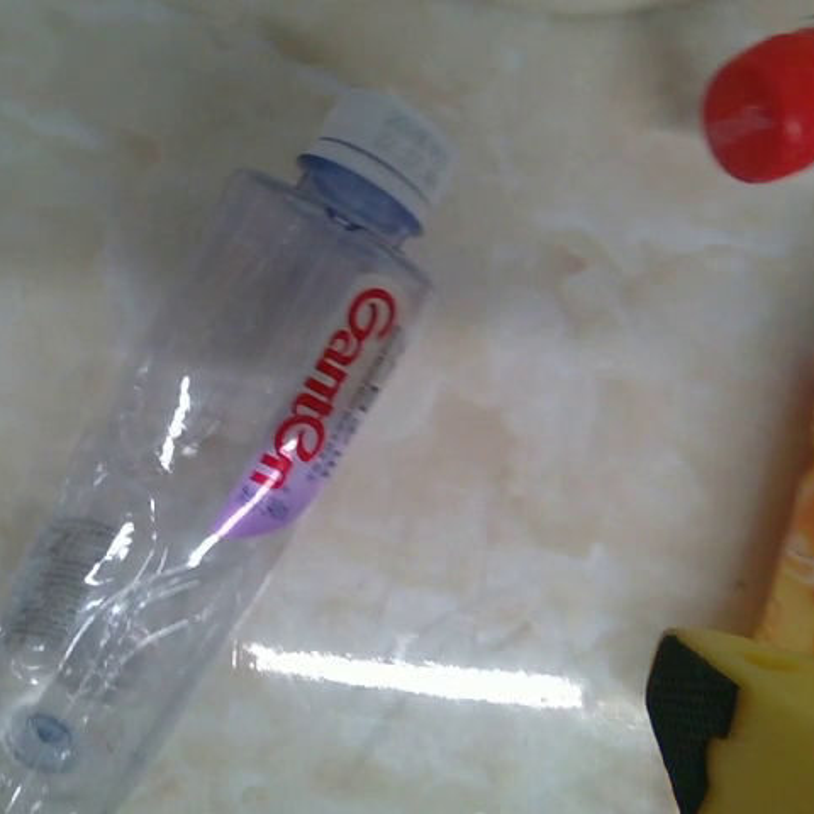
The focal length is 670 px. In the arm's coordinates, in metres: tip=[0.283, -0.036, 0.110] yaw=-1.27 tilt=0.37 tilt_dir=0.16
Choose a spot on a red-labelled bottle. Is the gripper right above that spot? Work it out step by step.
Red-labelled bottle: pixel (782, 109)
Spot straight below the gripper: (299, 500)
Gap right in the image ≈ 0.101 m
Gap up in the image ≈ 0.094 m
Image right, in the arm's axes = (cos(yaw), sin(yaw)) = (cos(-1.27), sin(-1.27)) = (0.296, -0.955)
Image up, in the arm's axes = (-sin(yaw), cos(yaw)) = (0.955, 0.296)
Move = gap right · image right + gap up · image up = 0.101 · (0.296, -0.955) + 0.094 · (0.955, 0.296) = (0.120, -0.069) m
Goal = tip + move = (0.283, -0.036) + (0.120, -0.069) = (0.403, -0.105) m
Distance to move = √(0.120² + (-0.069)²) = 0.138 m
Lined up (within 0.02 m)? 0.138 ≥ 0.02, so no
